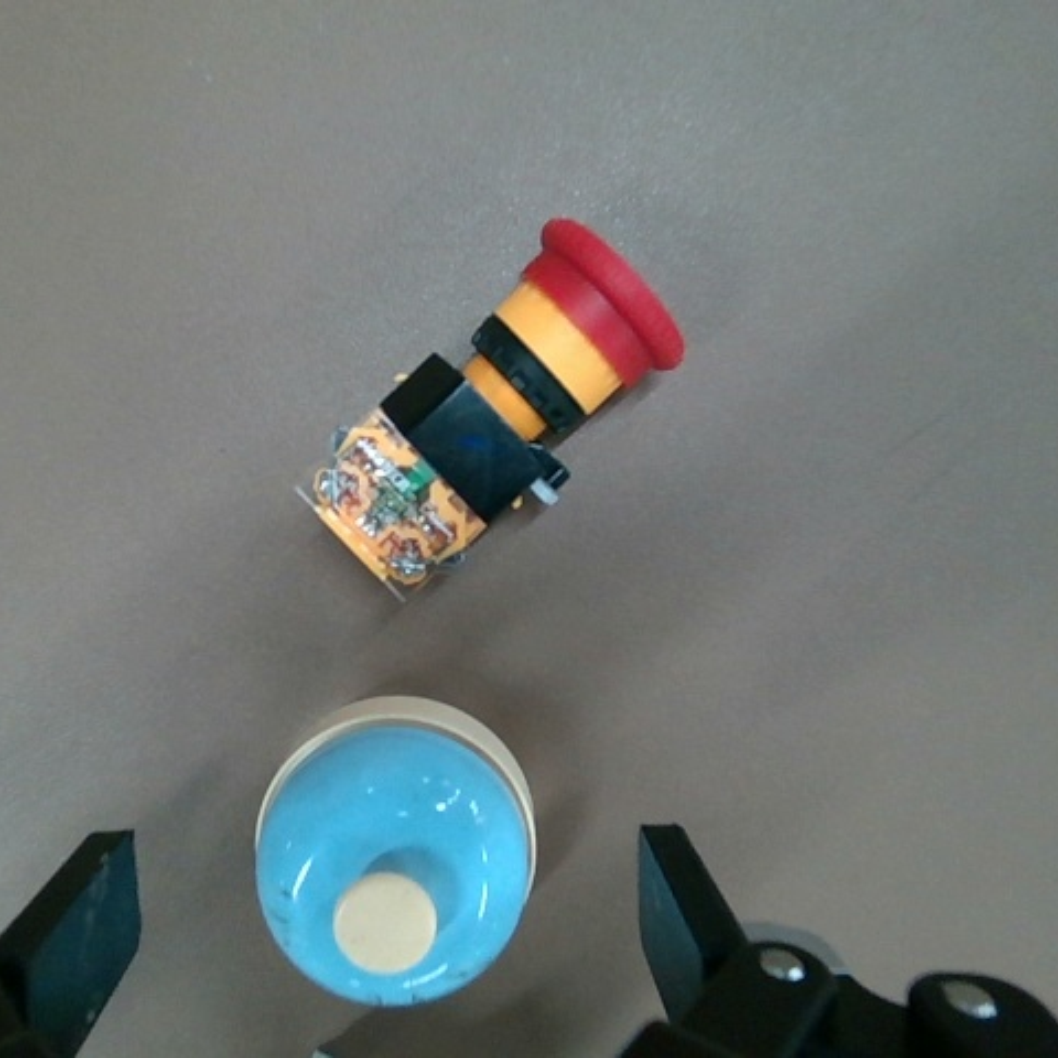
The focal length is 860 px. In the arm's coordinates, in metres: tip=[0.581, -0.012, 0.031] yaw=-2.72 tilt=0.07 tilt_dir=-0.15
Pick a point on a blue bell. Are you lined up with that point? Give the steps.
Blue bell: at (395, 849)
Where the gripper would land: (390, 827)
Offset right in the image: about 0.002 m
Offset up in the image: about -0.004 m
Image right, in the arm's axes = (cos(yaw), sin(yaw)) = (cos(-2.72), sin(-2.72)) = (-0.912, -0.409)
Image up, in the arm's axes = (-sin(yaw), cos(yaw)) = (0.409, -0.912)
Move = offset right * image right + offset up * image up = 0.002 * (-0.912, -0.409) + (-0.004) * (0.409, -0.912) = (-0.003, 0.003) m
Target = tip + move = (0.581, -0.012) + (-0.003, 0.003) = (0.578, -0.009) m
Length of the move = sqrt((-0.003)^2 + 0.003^2) = 0.004 m
Lined up (within 0.02 m)? 0.004 < 0.02, so yes
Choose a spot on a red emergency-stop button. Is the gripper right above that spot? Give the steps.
Red emergency-stop button: at (494, 408)
Where the gripper would land: (390, 827)
Offset right in the image: about 0.021 m
Offset up in the image: about 0.083 m
Image right, in the arm's axes = (cos(yaw), sin(yaw)) = (cos(-2.72), sin(-2.72)) = (-0.912, -0.409)
Image up, in the arm's axes = (-sin(yaw), cos(yaw)) = (0.409, -0.912)
Move = offset right * image right + offset up * image up = 0.021 * (-0.912, -0.409) + 0.083 * (0.409, -0.912) = (0.015, -0.084) m
Target = tip + move = (0.581, -0.012) + (0.015, -0.084) = (0.596, -0.096) m
Length of the move = sqrt(0.015^2 + (-0.084)^2) = 0.085 m
Lined up (within 0.02 m)? 0.085 >= 0.02, so no
